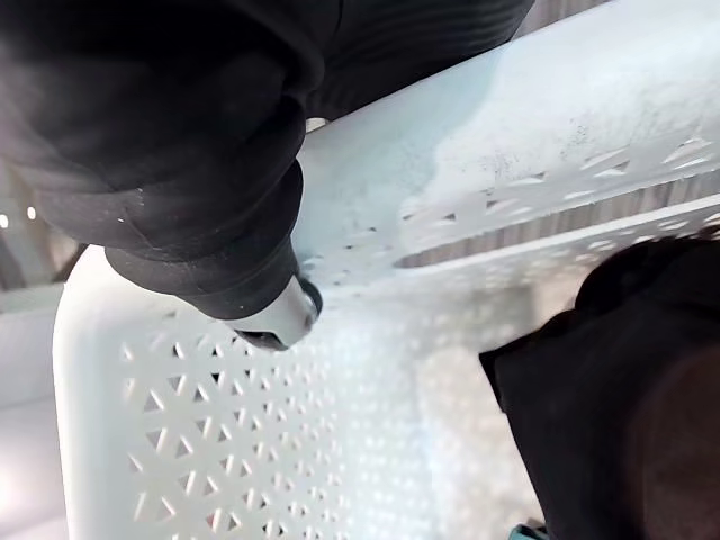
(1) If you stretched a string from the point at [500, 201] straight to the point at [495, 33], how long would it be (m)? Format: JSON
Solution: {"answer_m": 0.036}
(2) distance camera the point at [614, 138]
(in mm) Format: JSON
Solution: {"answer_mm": 69}
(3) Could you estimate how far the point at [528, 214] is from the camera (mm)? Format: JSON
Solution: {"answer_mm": 97}
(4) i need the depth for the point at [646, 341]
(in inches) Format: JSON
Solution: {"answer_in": 4.9}
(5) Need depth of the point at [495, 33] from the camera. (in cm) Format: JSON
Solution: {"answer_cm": 7.1}
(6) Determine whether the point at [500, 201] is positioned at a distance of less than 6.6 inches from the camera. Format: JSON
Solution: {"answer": true}
